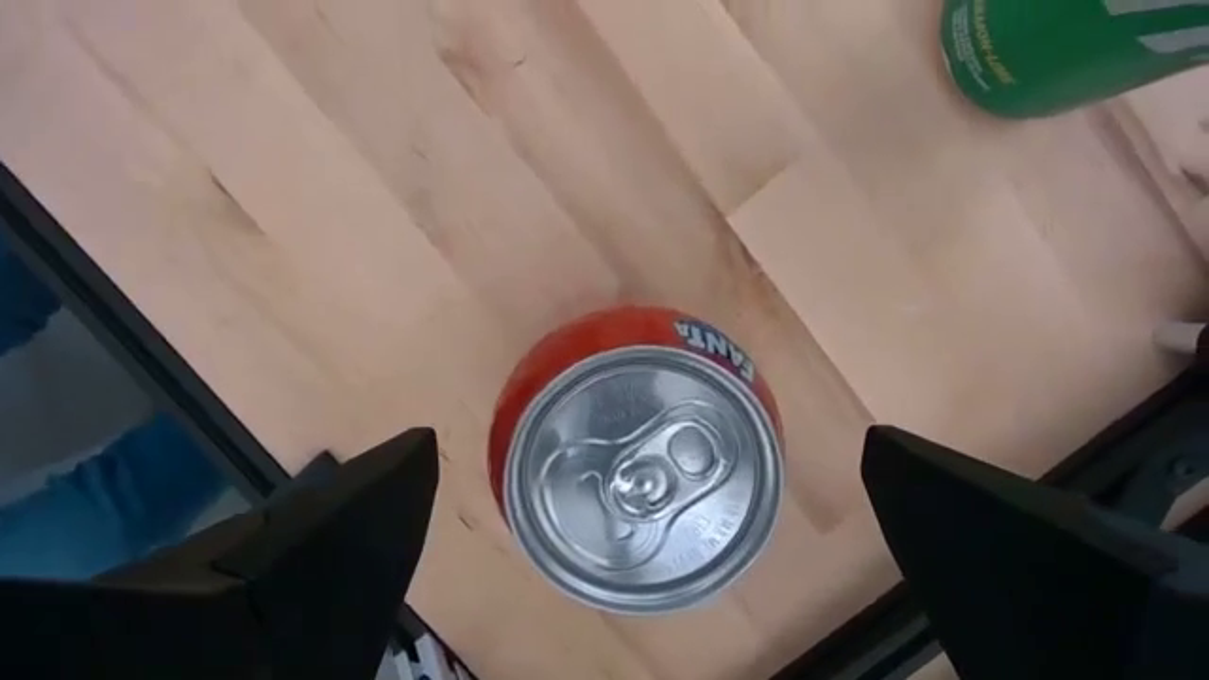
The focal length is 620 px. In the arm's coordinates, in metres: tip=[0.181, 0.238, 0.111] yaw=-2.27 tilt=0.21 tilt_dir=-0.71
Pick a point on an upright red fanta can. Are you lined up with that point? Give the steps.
Upright red fanta can: pixel (639, 463)
Spot straight below the gripper: (654, 437)
Offset right in the picture ≈ -0.003 m
Offset up in the picture ≈ -0.005 m
Picture right, in the arm's axes = (cos(yaw), sin(yaw)) = (cos(-2.27), sin(-2.27)) = (-0.644, -0.765)
Picture up, in the arm's axes = (-sin(yaw), cos(yaw)) = (0.765, -0.644)
Move = offset right × picture right + offset up × picture up = -0.003 × (-0.644, -0.765) + (-0.005) × (0.765, -0.644) = (-0.002, 0.006) m
Target = tip + move = (0.181, 0.238) + (-0.002, 0.006) = (0.179, 0.244) m
Distance to move = √((-0.002)² + 0.006²) = 0.006 m
Lined up (within 0.02 m)? 0.006 < 0.02, so yes
